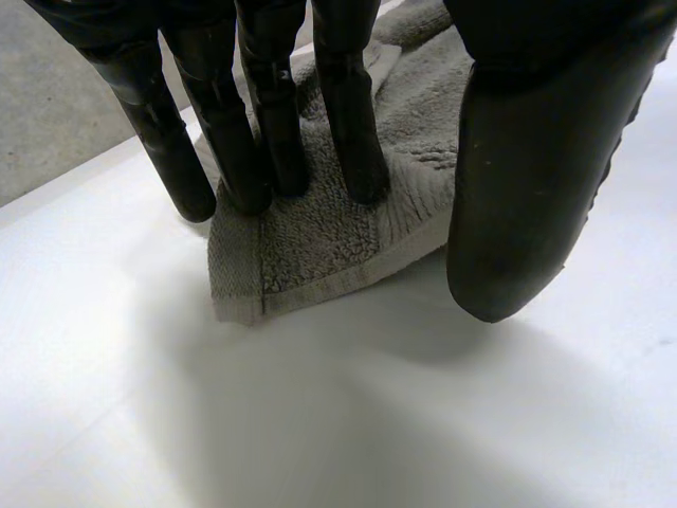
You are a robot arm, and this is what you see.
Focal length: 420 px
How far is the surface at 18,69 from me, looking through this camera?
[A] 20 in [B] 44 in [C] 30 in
A
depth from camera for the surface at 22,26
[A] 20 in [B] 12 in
A
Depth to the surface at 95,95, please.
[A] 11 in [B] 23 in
B
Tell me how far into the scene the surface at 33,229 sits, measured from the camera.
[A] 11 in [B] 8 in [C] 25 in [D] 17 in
D
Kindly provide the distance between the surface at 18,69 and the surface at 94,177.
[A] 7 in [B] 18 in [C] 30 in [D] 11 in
A
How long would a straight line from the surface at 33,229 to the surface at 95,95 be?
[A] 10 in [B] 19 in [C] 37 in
A
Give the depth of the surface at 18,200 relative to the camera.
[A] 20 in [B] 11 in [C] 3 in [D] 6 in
A
